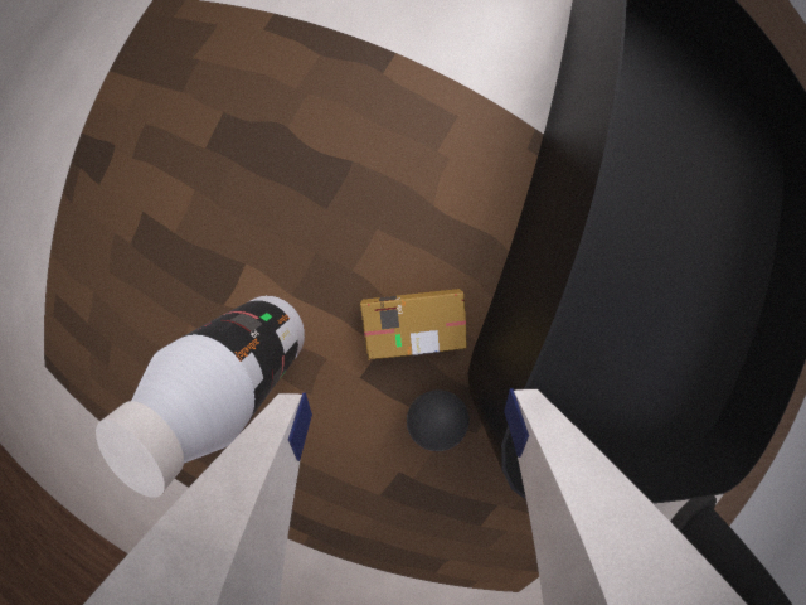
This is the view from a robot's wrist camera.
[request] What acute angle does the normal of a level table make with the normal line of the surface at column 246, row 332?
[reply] Approximately 90 degrees
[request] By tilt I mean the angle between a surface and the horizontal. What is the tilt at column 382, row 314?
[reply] Approximately 0 degrees
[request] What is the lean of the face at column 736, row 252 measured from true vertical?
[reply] Approximately 90 degrees
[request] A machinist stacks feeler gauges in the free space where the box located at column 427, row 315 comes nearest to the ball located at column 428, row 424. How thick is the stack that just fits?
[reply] Approximately 1 inch
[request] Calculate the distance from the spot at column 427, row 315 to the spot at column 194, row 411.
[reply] Approximately 5 inches
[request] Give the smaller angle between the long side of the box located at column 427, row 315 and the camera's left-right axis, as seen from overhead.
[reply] Approximately 6 degrees
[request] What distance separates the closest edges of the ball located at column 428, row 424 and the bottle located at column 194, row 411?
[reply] Approximately 3 inches
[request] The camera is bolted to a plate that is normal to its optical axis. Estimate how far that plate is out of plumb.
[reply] Approximately 78 degrees
